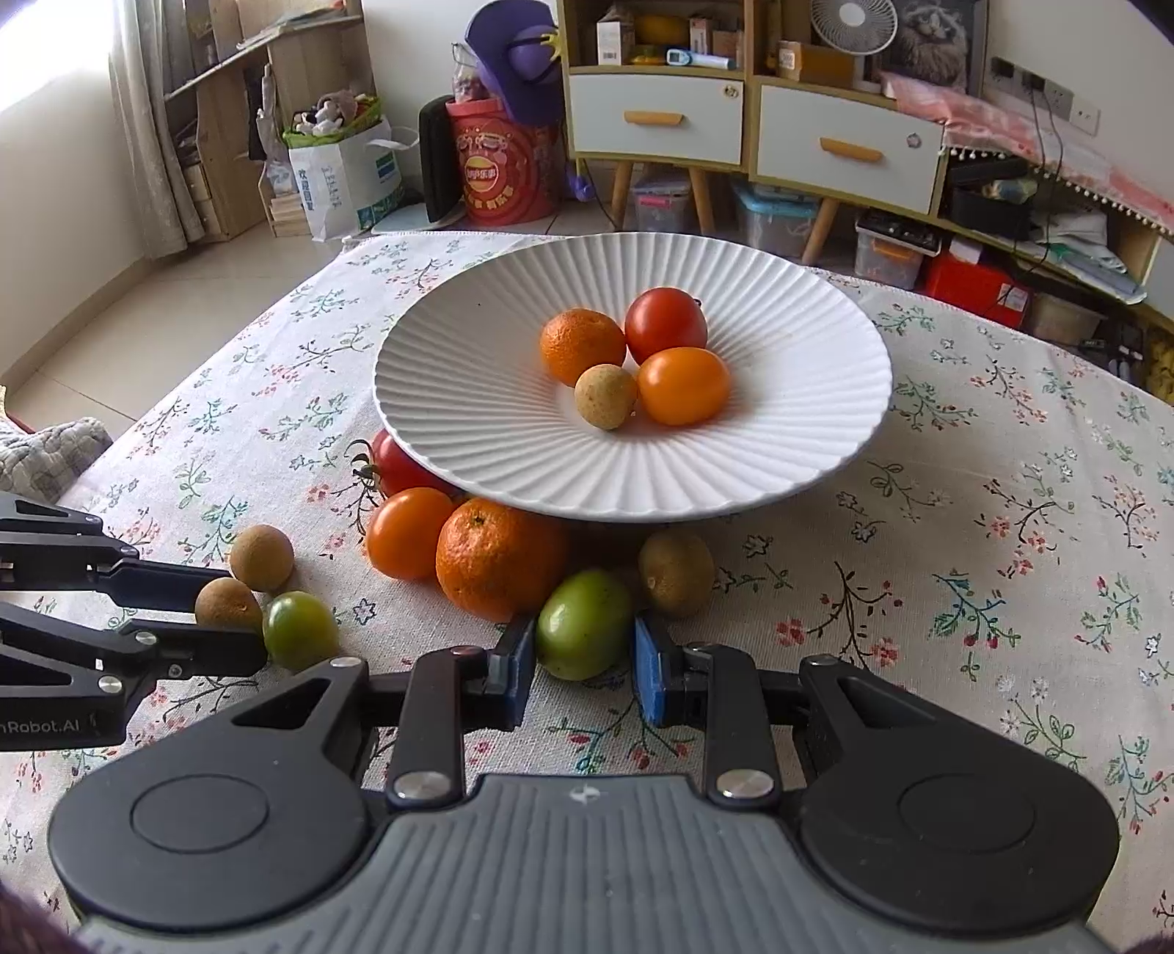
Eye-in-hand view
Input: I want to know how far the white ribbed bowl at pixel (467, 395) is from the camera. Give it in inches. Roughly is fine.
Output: Close to 8 in.
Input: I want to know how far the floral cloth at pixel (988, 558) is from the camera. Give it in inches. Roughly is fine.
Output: Close to 7 in.
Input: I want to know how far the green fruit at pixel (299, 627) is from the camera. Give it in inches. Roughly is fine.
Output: Close to 6 in.
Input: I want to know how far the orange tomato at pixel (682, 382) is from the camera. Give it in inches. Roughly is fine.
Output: Close to 8 in.
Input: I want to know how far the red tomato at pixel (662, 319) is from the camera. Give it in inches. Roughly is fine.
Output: Close to 9 in.
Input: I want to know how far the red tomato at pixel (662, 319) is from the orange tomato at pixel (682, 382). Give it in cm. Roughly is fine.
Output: The distance is about 4 cm.
